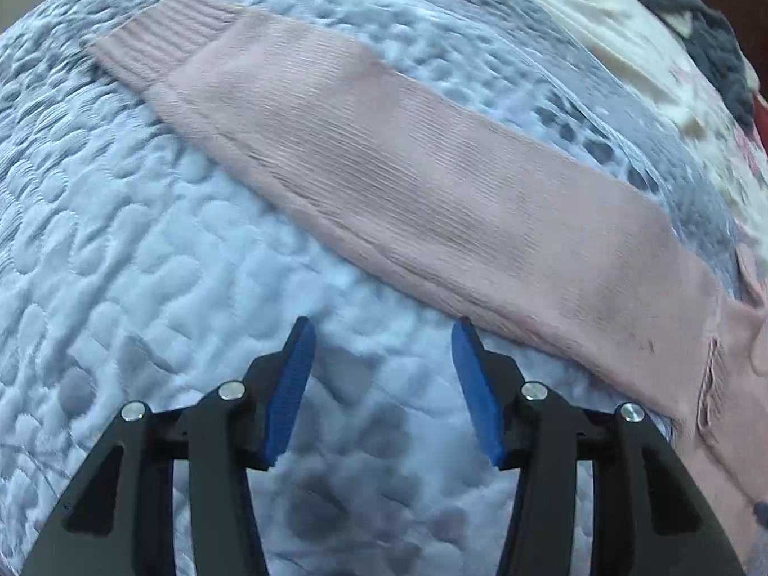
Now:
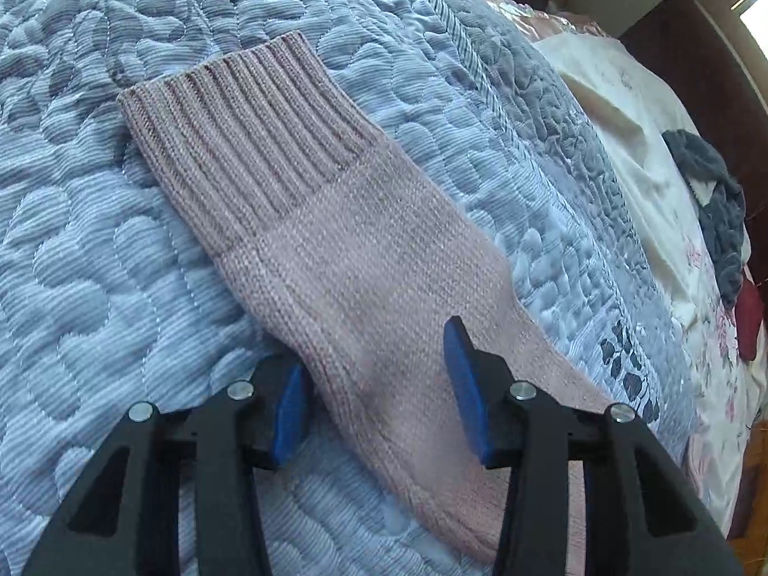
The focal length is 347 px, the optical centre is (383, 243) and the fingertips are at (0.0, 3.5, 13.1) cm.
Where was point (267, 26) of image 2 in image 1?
out of view
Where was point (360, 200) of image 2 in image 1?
[235, 41]
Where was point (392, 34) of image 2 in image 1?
out of view
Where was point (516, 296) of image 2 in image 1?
[392, 68]
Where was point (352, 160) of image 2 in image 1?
[227, 25]
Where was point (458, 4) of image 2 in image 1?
out of view
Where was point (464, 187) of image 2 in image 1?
[323, 15]
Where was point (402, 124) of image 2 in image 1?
out of view
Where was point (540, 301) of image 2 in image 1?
[429, 74]
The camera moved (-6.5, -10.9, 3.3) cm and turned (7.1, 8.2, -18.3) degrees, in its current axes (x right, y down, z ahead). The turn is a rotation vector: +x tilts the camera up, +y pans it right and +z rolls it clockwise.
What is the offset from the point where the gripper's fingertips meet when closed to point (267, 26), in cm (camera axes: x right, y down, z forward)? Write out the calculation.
Same point in image 1: out of view, so can't triangulate
Estimated depth ~ 14.2 cm
Right of the camera ~ -5.8 cm
Down from the camera ~ -10.9 cm
Offset = (right, down, depth) - fingertips = (-5.8, -10.9, 14.2) - (0.0, 3.5, 13.1) = (-5.8, -14.4, 1.1) cm
Would the fingertips close on that exact spot? no
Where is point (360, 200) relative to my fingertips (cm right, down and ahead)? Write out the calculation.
Same point in image 1: (235, 41)
Lens distortion: too large to triangulate
Estimated depth ~ 13.9 cm
Right of the camera = (x - centre x) * depth / focal length = (360 - 383) * 13.9 / 347 = -0.9 cm
Down from the camera = (y - centre y) * depth / focal length = (200 - 243) * 13.9 / 347 = -1.7 cm
Offset = (right, down, depth) - fingertips = (-0.9, -1.7, 13.9) - (0.0, 3.5, 13.1) = (-0.9, -5.2, 0.8) cm
Would the fingertips close on that exact spot? no
